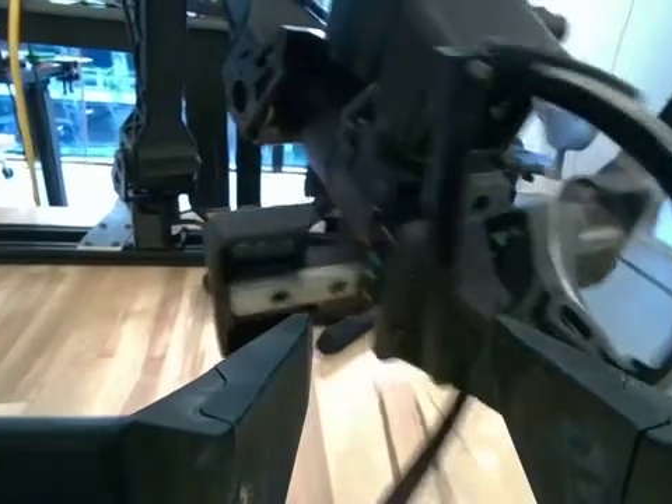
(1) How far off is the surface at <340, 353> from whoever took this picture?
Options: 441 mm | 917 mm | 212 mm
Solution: 441 mm
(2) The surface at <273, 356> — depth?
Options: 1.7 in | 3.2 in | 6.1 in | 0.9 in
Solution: 3.2 in
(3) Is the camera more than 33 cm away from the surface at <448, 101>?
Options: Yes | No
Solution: No
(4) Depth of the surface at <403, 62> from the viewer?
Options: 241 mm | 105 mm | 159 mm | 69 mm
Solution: 159 mm
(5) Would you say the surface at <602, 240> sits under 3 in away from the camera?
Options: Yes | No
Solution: No
